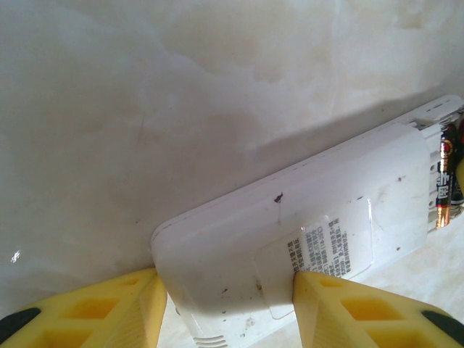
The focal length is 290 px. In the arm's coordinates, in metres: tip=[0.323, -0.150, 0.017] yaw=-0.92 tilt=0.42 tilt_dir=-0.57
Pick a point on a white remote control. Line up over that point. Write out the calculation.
White remote control: at (290, 239)
Where the gripper would land: (229, 280)
Error right in the picture ≈ 0.014 m
Error up in the picture ≈ 0.018 m
Picture right, in the arm's axes = (cos(yaw), sin(yaw)) = (cos(-0.92), sin(-0.92)) = (0.606, -0.796)
Picture up, in the arm's axes = (-sin(yaw), cos(yaw)) = (0.796, 0.606)
Move = error right × picture right + error up × picture up = 0.014 × (0.606, -0.796) + 0.018 × (0.796, 0.606) = (0.023, 0.000) m
Goal = tip + move = (0.323, -0.150) + (0.023, 0.000) = (0.346, -0.150) m
Distance to move = √(0.023² + 0.000²) = 0.023 m
Lined up already (within 0.02 m)? 0.023 ≥ 0.02, so no
